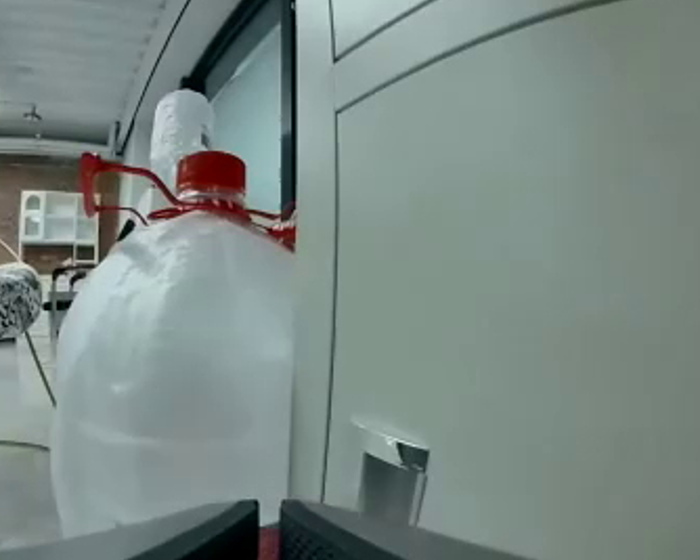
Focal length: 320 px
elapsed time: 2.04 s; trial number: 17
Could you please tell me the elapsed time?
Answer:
2.04 s
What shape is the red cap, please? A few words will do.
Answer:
Round and cylindrical
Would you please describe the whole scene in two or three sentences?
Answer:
A large, translucent white plastic bottle with a red cap and red handle stands beside a pale panel with a shiny metal fitting. Behind it, on the left, are a brick wall, a white cabinet and a pale ceiling. Two dark gripper fingers are visible along the bottom edge.
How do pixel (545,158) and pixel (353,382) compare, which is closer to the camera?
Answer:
pixel (545,158)
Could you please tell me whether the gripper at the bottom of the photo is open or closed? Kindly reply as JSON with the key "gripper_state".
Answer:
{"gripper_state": "nearly closed, with a narrow gap"}
